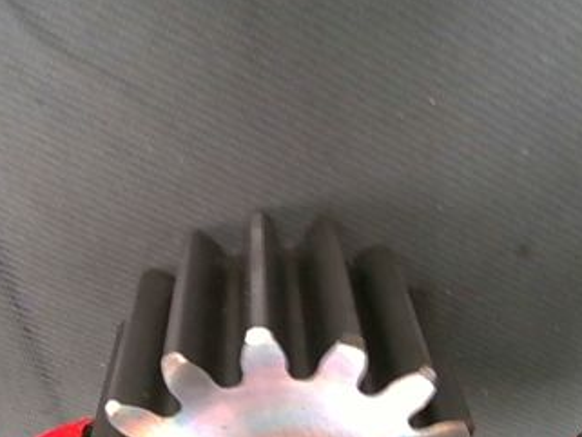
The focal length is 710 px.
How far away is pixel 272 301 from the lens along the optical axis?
84mm

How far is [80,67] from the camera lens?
9.0cm

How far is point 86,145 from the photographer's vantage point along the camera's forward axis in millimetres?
95

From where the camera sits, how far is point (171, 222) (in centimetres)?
10.1

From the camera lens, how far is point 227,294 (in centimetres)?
9.6

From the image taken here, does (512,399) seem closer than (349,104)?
No

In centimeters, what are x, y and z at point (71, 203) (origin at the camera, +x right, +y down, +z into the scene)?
(-3.1, -0.2, 9.9)

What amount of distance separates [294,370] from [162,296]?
29mm

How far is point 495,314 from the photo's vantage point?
113 mm

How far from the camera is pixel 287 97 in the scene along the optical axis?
9.3 centimetres

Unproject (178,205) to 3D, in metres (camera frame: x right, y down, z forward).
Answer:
(-0.016, -0.002, 0.099)

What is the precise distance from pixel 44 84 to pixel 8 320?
3.9cm

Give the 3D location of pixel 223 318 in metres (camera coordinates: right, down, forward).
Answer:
(-0.009, 0.013, 0.091)

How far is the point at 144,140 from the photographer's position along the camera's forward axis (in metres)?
0.095

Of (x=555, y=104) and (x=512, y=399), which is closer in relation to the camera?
(x=555, y=104)

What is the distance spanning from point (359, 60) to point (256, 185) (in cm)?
2.1

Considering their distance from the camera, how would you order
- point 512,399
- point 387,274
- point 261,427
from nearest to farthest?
point 261,427 → point 387,274 → point 512,399

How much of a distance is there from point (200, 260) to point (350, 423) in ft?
0.101

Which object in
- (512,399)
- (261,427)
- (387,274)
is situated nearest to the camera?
(261,427)

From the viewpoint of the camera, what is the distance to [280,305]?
8.5 centimetres

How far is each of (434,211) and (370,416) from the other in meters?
0.035
